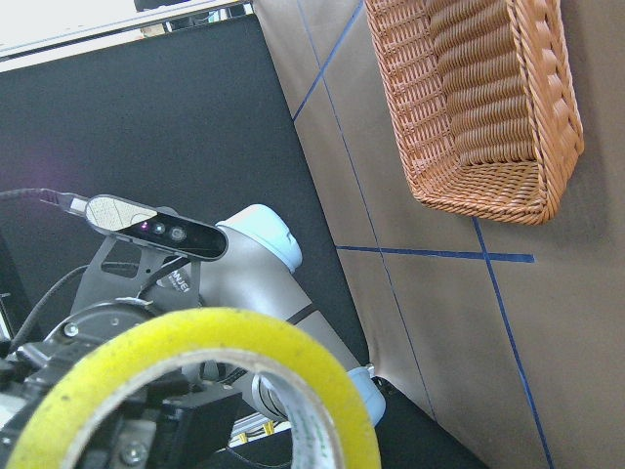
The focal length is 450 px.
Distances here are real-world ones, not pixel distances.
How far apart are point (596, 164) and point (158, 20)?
122.3 cm

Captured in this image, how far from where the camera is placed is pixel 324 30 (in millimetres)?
860

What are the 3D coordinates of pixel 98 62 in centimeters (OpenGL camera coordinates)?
(-59.2, 47.0, -123.9)

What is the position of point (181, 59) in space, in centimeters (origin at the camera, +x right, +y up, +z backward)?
(-37.6, 49.3, -127.9)

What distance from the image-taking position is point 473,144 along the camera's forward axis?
50.6 cm

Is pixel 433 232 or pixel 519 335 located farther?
pixel 433 232

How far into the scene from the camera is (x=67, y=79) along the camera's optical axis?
48.35 inches

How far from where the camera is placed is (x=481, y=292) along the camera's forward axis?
62.4 centimetres

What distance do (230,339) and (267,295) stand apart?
315 mm

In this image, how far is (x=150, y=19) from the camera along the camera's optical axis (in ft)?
4.076

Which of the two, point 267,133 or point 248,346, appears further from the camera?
point 267,133

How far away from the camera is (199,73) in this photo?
1292 millimetres

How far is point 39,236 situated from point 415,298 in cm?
101.1

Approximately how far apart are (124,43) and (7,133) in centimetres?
39.7

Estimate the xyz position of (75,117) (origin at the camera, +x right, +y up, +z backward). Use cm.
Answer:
(-65.4, 31.7, -123.9)

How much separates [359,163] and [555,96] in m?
0.577

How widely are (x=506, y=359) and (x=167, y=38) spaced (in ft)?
3.875

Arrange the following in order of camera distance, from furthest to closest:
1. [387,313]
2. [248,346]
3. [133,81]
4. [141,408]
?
[133,81] > [387,313] > [141,408] > [248,346]

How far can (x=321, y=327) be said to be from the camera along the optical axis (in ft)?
1.571

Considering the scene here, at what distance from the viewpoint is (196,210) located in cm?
131.4

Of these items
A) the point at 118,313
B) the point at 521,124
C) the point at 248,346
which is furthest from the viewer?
the point at 521,124

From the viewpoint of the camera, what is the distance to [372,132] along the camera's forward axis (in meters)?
0.802

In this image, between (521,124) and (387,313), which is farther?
(387,313)
